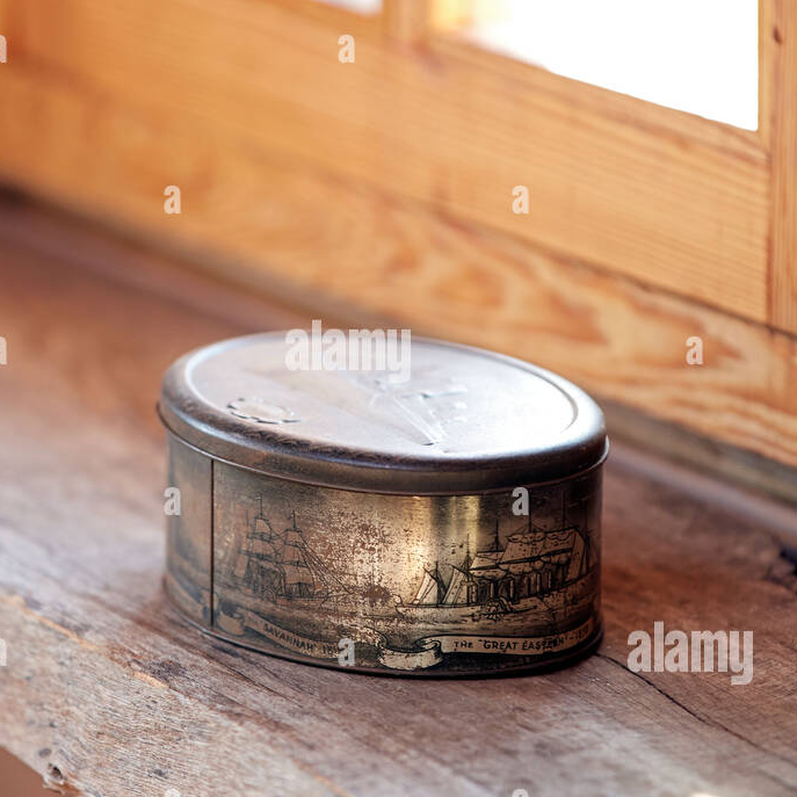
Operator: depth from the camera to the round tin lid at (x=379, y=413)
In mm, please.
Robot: The depth is 959 millimeters.
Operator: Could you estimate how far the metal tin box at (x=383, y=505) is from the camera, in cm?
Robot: It's about 91.5 centimeters away.
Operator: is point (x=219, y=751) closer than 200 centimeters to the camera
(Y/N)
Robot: Y
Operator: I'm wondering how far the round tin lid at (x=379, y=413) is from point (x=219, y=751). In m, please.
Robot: Best guess: 0.127 meters.
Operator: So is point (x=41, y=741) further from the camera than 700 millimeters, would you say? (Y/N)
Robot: Y
